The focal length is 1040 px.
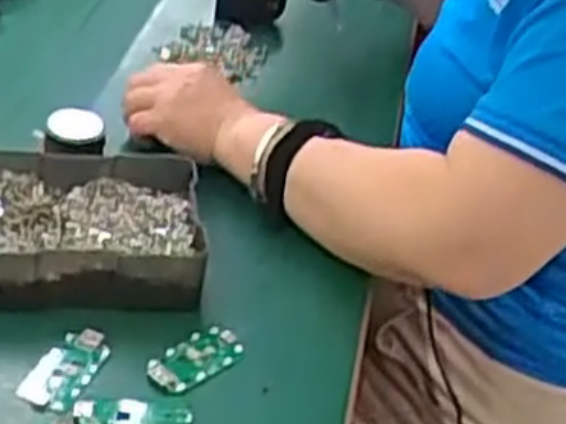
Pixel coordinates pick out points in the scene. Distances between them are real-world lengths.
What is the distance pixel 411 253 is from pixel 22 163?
27.3cm

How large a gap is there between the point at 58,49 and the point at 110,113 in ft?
0.633

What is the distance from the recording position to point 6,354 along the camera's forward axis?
623 mm

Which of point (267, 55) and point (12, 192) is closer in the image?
point (12, 192)

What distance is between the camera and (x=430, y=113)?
811mm

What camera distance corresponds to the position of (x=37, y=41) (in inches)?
41.91

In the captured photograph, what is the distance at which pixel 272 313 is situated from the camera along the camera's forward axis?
67.5 cm

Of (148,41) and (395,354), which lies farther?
(148,41)

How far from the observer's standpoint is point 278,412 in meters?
0.600

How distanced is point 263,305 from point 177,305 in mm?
56

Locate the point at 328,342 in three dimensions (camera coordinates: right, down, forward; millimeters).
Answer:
(29, 83, 660)

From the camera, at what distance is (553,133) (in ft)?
2.074

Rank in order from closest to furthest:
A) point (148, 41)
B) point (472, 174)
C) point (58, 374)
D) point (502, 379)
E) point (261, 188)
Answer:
point (58, 374) < point (472, 174) < point (261, 188) < point (502, 379) < point (148, 41)

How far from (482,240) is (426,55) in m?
0.219

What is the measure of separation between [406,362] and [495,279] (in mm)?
210

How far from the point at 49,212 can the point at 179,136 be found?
11.7 centimetres

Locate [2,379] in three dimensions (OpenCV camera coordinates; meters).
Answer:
(-0.165, 0.098, 0.602)

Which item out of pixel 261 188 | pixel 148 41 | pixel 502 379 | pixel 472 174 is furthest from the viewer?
pixel 148 41

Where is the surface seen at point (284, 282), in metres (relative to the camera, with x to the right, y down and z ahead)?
(0.001, 0.048, 0.699)

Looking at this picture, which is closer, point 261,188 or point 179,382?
point 179,382

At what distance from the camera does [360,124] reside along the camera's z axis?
3.367 feet

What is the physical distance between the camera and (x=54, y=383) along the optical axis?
598mm

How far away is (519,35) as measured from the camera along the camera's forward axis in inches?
26.66
